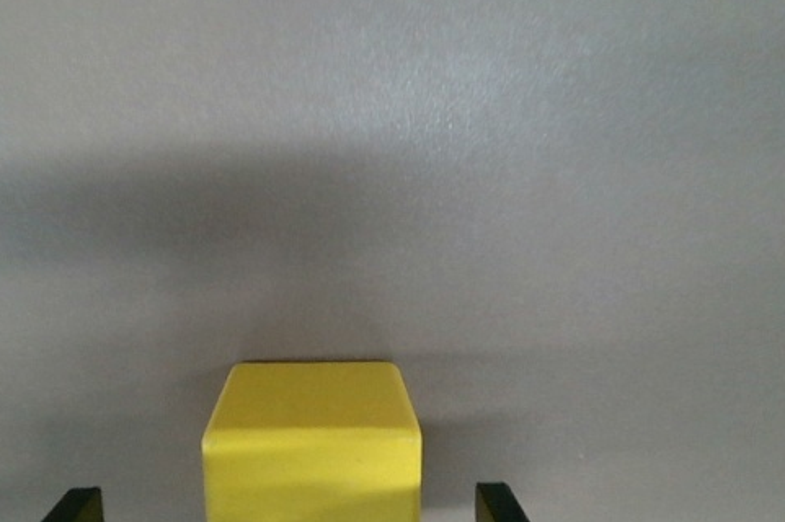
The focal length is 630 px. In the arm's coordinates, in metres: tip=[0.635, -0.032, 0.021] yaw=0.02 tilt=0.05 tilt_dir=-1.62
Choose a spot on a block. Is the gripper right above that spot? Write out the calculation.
Block: at (312, 513)
Where the gripper would land: (290, 496)
Gap right in the image ≈ 0.007 m
Gap up in the image ≈ 0.005 m (as if seen from straight overhead; perspective puts the point's pixel below the landing spot)
Image right, in the arm's axes = (cos(yaw), sin(yaw)) = (cos(0.02), sin(0.02)) = (1.000, 0.020)
Image up, in the arm's axes = (-sin(yaw), cos(yaw)) = (-0.020, 1.000)
Move = gap right × image right + gap up × image up = 0.007 × (1.000, 0.020) + 0.005 × (-0.020, 1.000) = (0.007, 0.005) m
New position = tip + move = (0.635, -0.032) + (0.007, 0.005) = (0.642, -0.027) m
Length of the move = √(0.007² + 0.005²) = 0.009 m
Lined up (within 0.02 m)? 0.009 < 0.02, so yes
